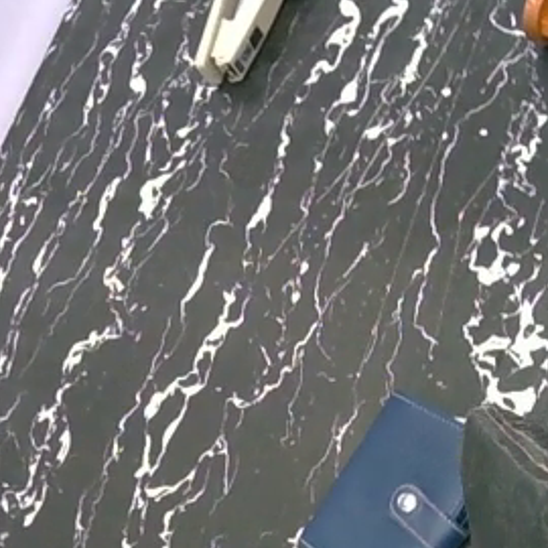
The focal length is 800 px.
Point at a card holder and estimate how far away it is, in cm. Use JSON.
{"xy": [386, 522], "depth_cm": 42.6}
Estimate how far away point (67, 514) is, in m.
0.581
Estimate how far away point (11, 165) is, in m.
0.815
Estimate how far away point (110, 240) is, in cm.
67.7
